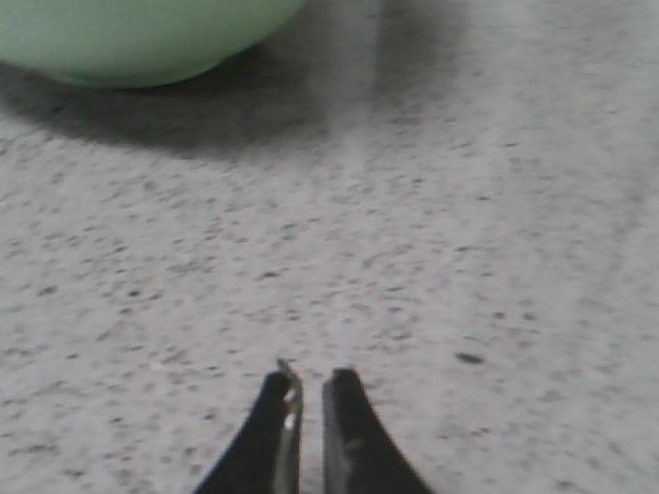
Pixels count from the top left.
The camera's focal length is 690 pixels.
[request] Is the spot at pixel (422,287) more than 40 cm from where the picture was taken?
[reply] No
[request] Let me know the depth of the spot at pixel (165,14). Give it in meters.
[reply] Approx. 0.199 m
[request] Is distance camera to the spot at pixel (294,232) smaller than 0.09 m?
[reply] No
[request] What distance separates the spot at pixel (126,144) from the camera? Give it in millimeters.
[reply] Approx. 224 mm
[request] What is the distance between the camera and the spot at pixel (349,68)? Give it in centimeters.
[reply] Approx. 27.5 cm
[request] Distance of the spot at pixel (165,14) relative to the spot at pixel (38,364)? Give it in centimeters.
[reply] Approx. 10.5 cm
